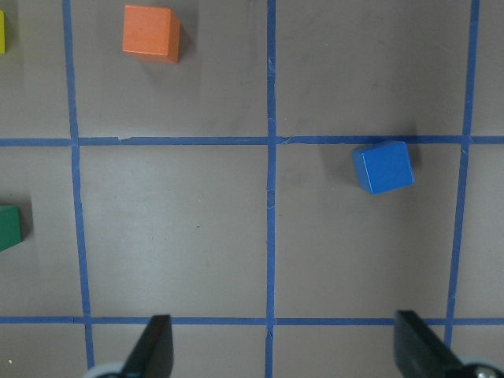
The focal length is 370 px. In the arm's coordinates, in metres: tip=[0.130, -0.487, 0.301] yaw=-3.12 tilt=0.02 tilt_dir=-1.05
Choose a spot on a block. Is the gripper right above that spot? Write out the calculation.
Block: at (382, 164)
Going straight down, the gripper lands at: (267, 214)
Error right in the picture ≈ 0.126 m
Error up in the picture ≈ 0.061 m
Picture right, in the arm's axes = (cos(yaw), sin(yaw)) = (cos(-3.12), sin(-3.12)) = (-1.000, -0.022)
Picture up, in the arm's axes = (-sin(yaw), cos(yaw)) = (0.022, -1.000)
Move = error right * picture right + error up * picture up = 0.126 * (-1.000, -0.022) + 0.061 * (0.022, -1.000) = (-0.125, -0.064) m
New position = tip + move = (0.130, -0.487) + (-0.125, -0.064) = (0.005, -0.551) m
Distance to move = sqrt((-0.125)^2 + (-0.064)^2) = 0.140 m
Lined up (within 0.02 m)? 0.140 >= 0.02, so no
